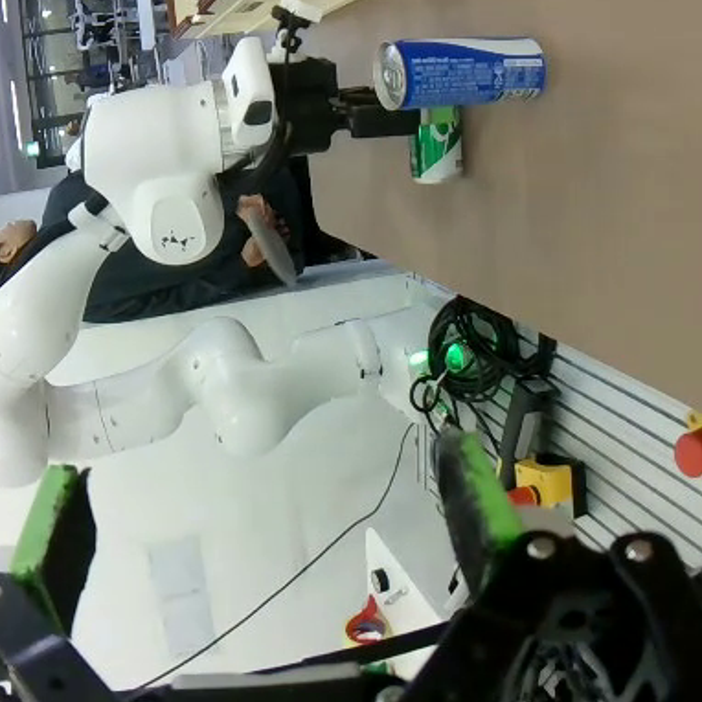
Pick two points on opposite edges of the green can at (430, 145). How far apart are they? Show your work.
Real size ≈ 5.1 cm
Endpoints: (410, 145), (462, 145)
Size in the image = 462 - 410 = 52 px
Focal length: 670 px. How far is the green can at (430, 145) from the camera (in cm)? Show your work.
Distance = focal length · real size / size in the image = 670 · 5.1 / 52 = 65.7 cm
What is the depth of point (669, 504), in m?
0.567
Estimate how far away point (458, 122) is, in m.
0.626
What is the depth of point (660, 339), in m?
0.416
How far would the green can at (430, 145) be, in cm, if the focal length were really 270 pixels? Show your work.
Distance = focal length · real size / size in the image = 270 · 5.1 / 52 = 26.5 cm
